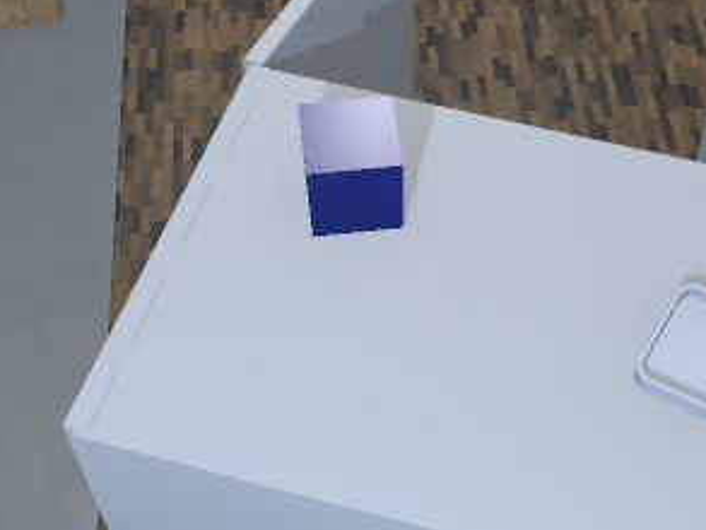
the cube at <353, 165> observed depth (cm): 73.0
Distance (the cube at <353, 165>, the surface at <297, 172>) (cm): 7.8
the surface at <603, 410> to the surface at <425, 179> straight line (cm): 18.9
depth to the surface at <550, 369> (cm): 70.5
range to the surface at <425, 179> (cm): 79.3
